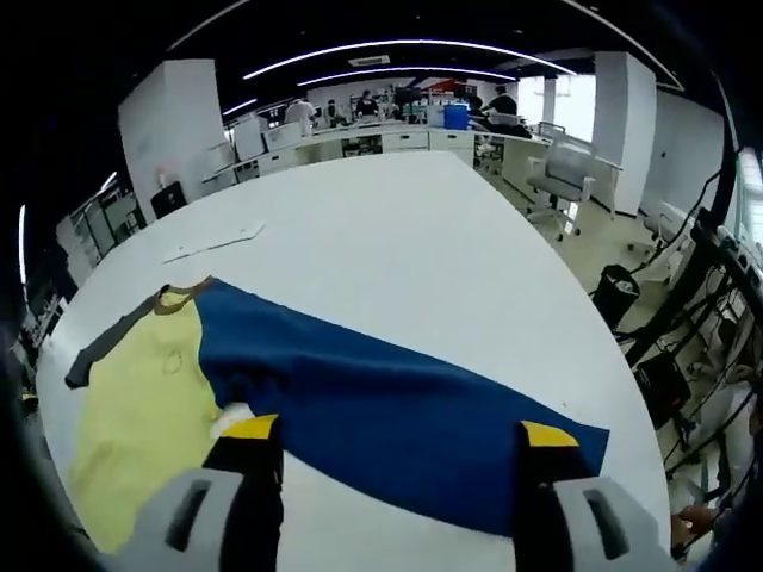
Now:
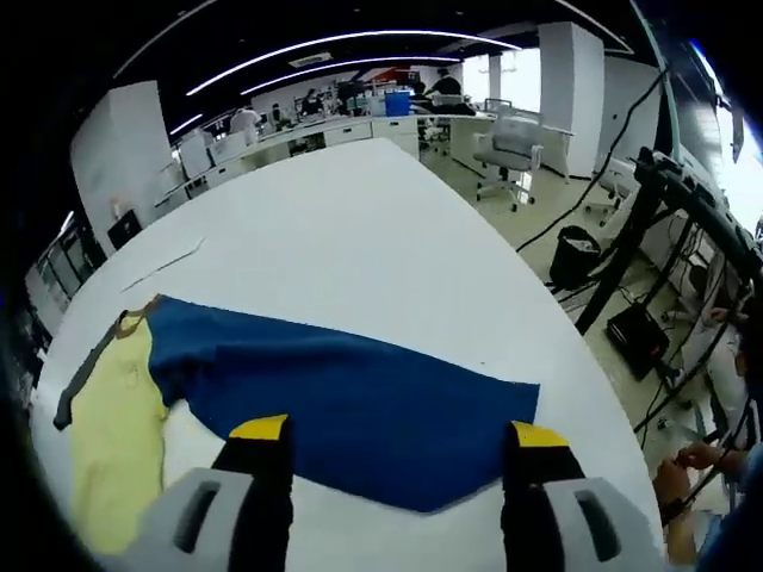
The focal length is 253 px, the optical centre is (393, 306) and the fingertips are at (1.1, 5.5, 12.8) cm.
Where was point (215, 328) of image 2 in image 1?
[285, 330]
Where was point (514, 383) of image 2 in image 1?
[582, 424]
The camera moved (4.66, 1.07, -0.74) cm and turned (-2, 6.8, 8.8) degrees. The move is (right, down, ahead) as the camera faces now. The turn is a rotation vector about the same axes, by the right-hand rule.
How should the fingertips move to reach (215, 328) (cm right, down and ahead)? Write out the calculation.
In image 1: (285, 330)
Lens distortion: too large to triangulate
Estimated depth: about 20.2 cm
Right of the camera: about -17.5 cm
Down from the camera: about 2.2 cm
Offset = (right, down, depth) - fingertips = (-17.5, 2.2, 20.2) - (1.1, 5.5, 12.8) = (-18.6, -3.3, 7.4) cm
Between the fingers? no
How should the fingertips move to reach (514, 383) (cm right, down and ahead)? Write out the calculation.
In image 1: (582, 424)
Lens distortion: too large to triangulate
Estimated depth: about 14.3 cm
Right of the camera: about 7.7 cm
Down from the camera: about 4.9 cm
Offset = (right, down, depth) - fingertips = (7.7, 4.9, 14.3) - (1.1, 5.5, 12.8) = (6.6, -0.6, 1.5) cm
Between the fingers? no
